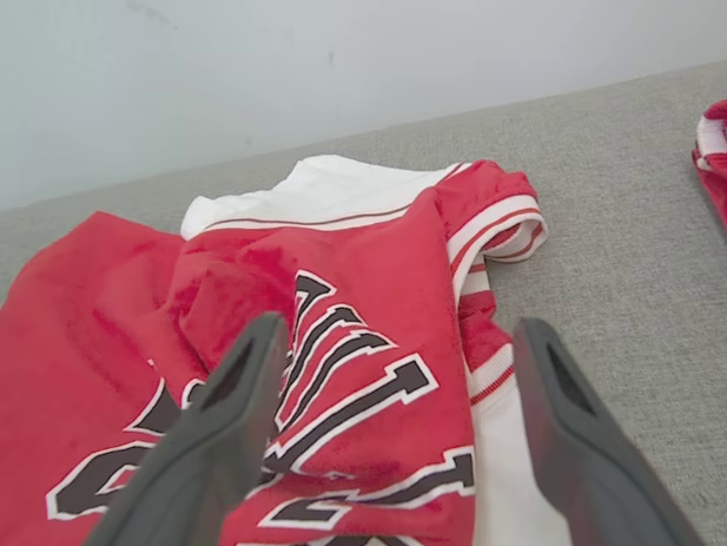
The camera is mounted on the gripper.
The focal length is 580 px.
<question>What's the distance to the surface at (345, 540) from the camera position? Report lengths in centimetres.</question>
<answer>15 centimetres</answer>
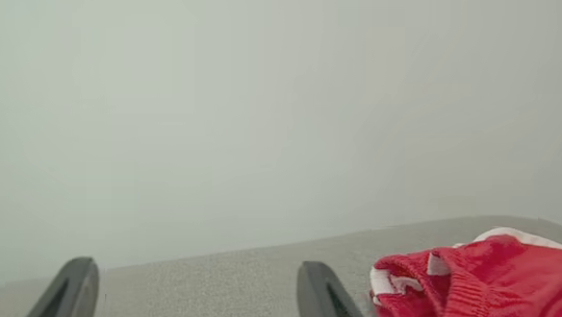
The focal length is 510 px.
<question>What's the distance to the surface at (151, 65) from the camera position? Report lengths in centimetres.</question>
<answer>60 centimetres</answer>
